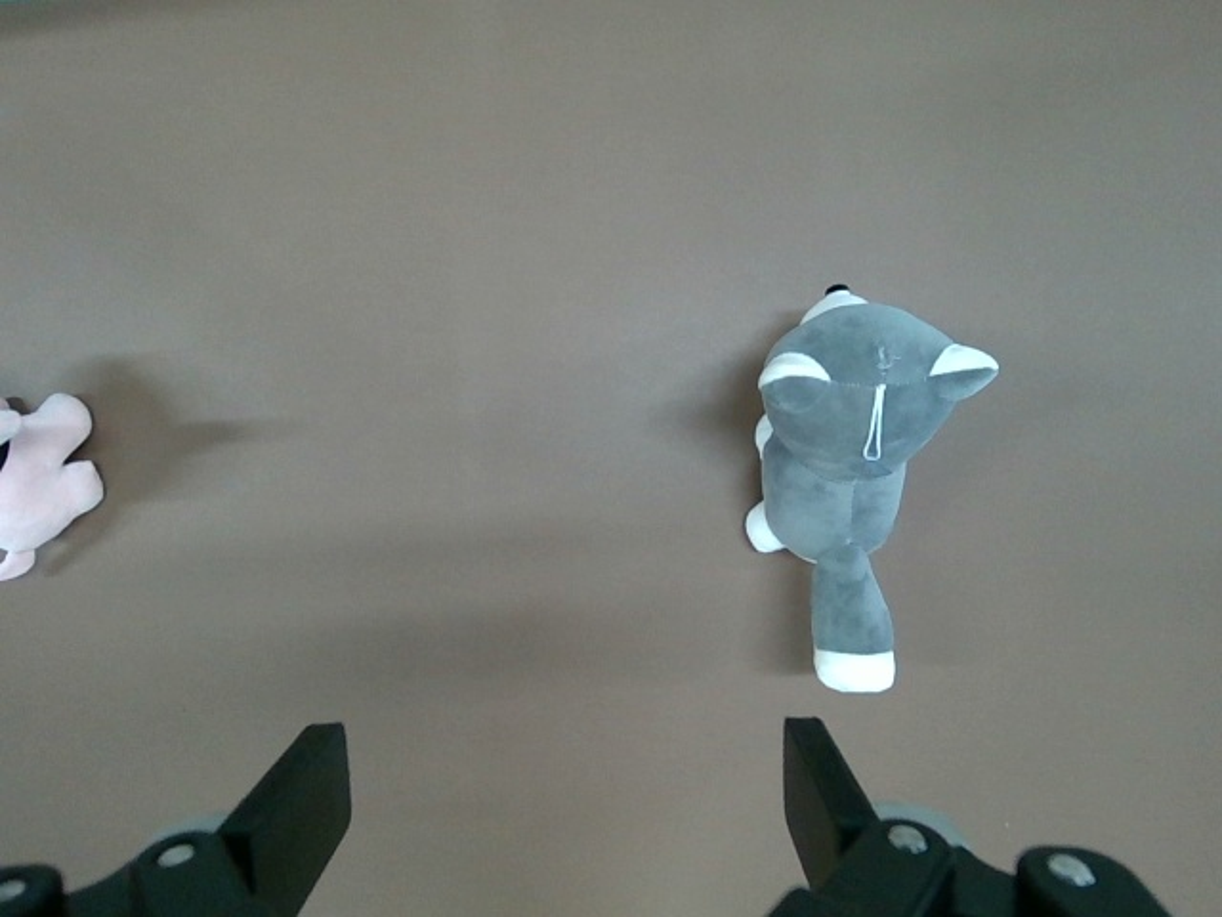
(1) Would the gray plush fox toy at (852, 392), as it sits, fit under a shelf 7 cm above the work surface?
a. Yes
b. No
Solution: b
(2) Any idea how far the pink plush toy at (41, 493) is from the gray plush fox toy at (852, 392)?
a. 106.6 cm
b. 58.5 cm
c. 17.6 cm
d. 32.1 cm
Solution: b
